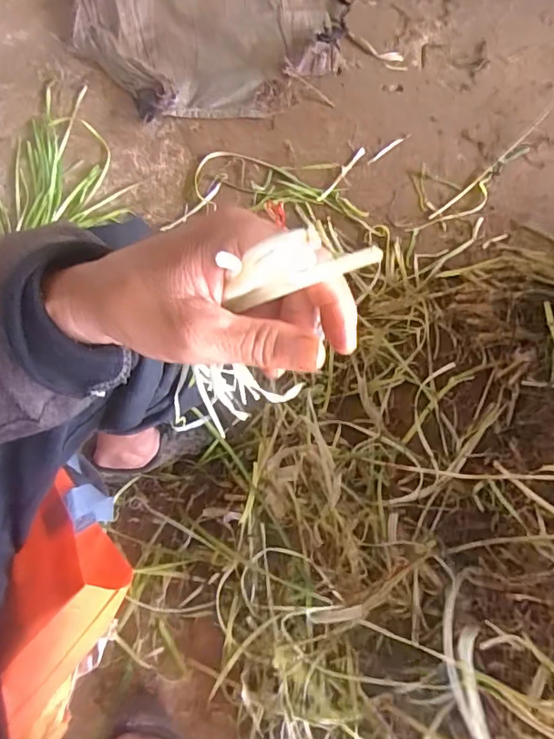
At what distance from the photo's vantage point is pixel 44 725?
0.522 m

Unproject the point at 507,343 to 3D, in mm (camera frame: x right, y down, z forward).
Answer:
(329, -42, 793)

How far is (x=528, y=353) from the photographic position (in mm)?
746

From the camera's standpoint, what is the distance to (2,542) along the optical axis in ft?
1.470

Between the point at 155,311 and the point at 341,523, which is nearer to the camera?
the point at 155,311

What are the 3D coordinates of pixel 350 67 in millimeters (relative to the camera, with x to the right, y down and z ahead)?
(137, -569, 957)

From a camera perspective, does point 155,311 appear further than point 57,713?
No

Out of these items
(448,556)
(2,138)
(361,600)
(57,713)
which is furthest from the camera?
(2,138)

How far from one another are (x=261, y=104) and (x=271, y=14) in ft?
0.718

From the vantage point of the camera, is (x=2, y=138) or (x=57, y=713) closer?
(x=57, y=713)

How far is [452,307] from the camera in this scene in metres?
0.824

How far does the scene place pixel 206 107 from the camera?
35.63 inches

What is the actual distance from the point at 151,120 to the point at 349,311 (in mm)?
841

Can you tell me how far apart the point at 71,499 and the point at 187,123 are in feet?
2.295

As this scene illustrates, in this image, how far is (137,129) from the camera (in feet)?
2.936

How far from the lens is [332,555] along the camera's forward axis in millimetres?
665

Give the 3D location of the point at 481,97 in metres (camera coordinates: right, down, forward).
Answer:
(0.375, -0.504, 0.968)

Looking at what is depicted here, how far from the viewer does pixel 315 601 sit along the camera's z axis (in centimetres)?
62.6

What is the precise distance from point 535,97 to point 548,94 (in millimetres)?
22

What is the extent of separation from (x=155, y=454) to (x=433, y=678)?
417 mm

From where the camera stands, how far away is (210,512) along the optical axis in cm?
70.1

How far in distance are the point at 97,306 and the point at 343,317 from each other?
0.106m

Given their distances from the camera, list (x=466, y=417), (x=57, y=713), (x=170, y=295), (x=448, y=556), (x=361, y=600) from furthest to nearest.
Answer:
(x=466, y=417), (x=448, y=556), (x=361, y=600), (x=57, y=713), (x=170, y=295)
